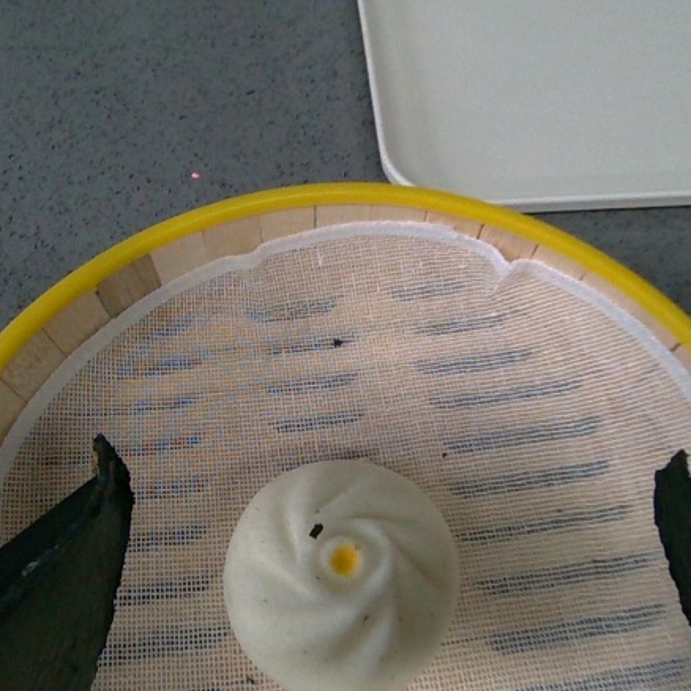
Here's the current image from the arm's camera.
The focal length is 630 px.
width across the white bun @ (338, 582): 5.4 centimetres.
